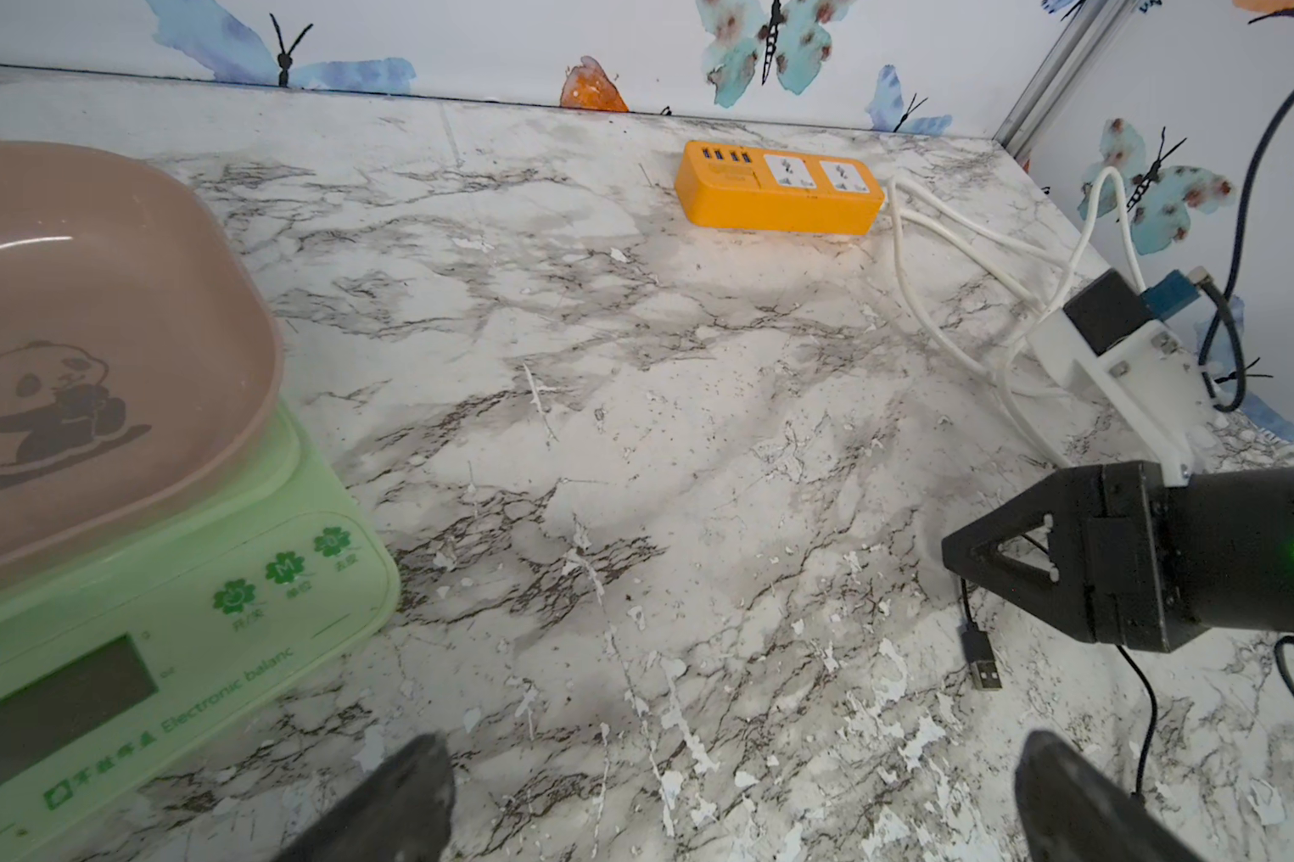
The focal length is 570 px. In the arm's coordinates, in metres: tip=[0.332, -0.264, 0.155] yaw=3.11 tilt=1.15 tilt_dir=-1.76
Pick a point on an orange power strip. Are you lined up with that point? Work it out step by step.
Orange power strip: at (742, 186)
Going straight down, the gripper lands at: (593, 832)
Gap right in the picture ≈ 0.049 m
Gap up in the picture ≈ 0.345 m
Picture right, in the arm's axes = (cos(yaw), sin(yaw)) = (cos(3.11), sin(3.11)) = (-1.000, 0.032)
Picture up, in the arm's axes = (-sin(yaw), cos(yaw)) = (-0.032, -1.000)
Move = gap right × picture right + gap up × picture up = 0.049 × (-1.000, 0.032) + 0.345 × (-0.032, -1.000) = (-0.060, -0.343) m
Goal = tip + move = (0.332, -0.264) + (-0.060, -0.343) = (0.272, -0.607) m
Distance to move = √((-0.060)² + (-0.343)²) = 0.348 m
Lined up (within 0.02 m)? 0.348 ≥ 0.02, so no
